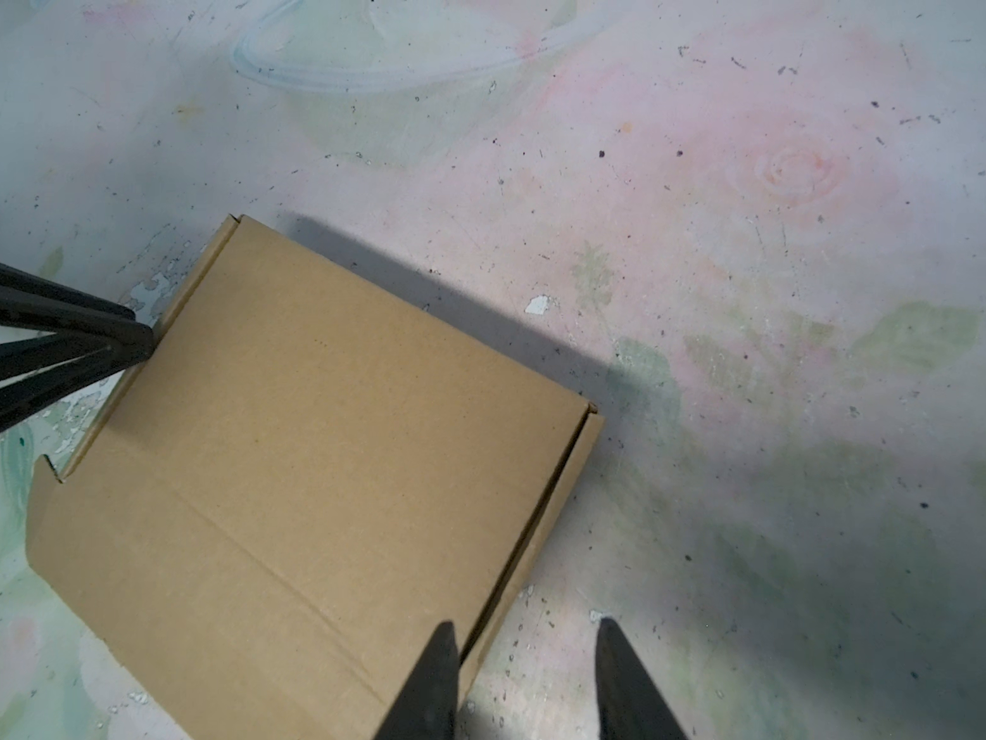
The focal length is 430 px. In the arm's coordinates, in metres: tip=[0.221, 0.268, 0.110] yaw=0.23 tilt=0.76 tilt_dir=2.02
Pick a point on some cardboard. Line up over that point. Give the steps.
Cardboard: pixel (314, 492)
Spot straight below the gripper: (562, 583)
Gap right in the image ≈ -0.094 m
Gap up in the image ≈ 0.036 m
Image right, in the arm's axes = (cos(yaw), sin(yaw)) = (cos(0.23), sin(0.23)) = (0.974, 0.228)
Image up, in the arm's axes = (-sin(yaw), cos(yaw)) = (-0.228, 0.974)
Move = gap right × image right + gap up × image up = -0.094 × (0.974, 0.228) + 0.036 × (-0.228, 0.974) = (-0.100, 0.014) m
New position = tip + move = (0.221, 0.268) + (-0.100, 0.014) = (0.121, 0.282) m
Length of the move = √((-0.100)² + 0.014²) = 0.101 m
Lined up already (within 0.02 m)? 0.101 ≥ 0.02, so no
